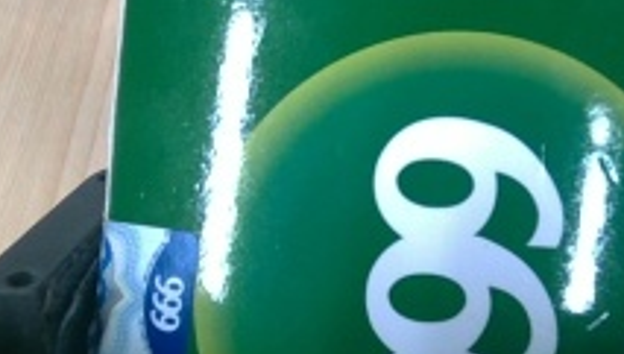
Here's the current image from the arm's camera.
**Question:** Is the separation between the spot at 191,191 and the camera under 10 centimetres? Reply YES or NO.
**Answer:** YES

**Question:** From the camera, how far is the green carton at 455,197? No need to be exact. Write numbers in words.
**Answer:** Seven centimetres

